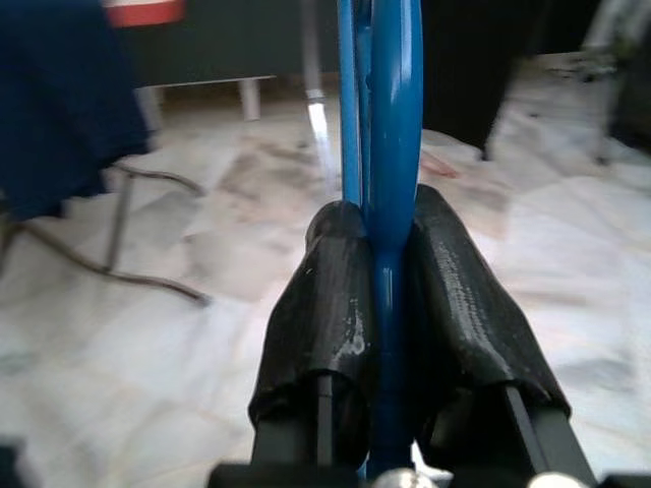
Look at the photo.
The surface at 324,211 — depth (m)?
Around 0.086 m.
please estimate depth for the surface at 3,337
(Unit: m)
Around 0.945 m.
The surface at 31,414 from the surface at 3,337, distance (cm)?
Around 22.1 cm.
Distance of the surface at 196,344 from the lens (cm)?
Around 93.7 cm.
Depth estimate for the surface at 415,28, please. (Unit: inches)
Around 2.7 in.
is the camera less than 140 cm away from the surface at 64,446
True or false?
True.
